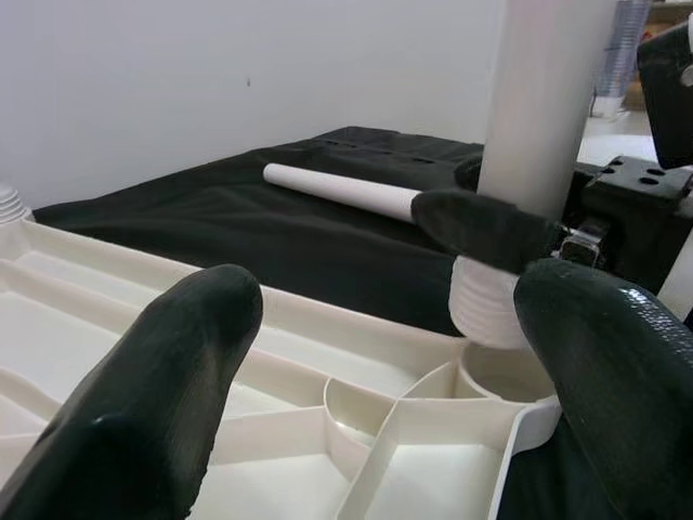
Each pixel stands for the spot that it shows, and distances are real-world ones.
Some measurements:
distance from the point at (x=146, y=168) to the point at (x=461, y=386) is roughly 0.513 meters
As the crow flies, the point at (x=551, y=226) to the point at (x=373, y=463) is 0.115 meters.
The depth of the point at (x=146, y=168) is 0.567 meters.
